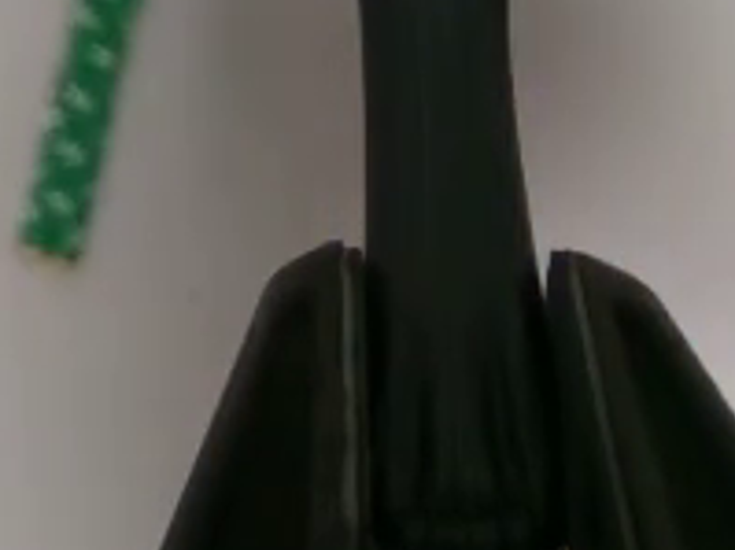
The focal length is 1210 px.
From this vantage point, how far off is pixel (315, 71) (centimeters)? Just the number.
28.6
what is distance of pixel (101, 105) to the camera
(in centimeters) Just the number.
27.8
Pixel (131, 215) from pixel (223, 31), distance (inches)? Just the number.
1.9
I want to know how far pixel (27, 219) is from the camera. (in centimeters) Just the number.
27.7
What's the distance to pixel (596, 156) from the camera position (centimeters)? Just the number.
28.8
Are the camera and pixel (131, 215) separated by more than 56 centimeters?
No.
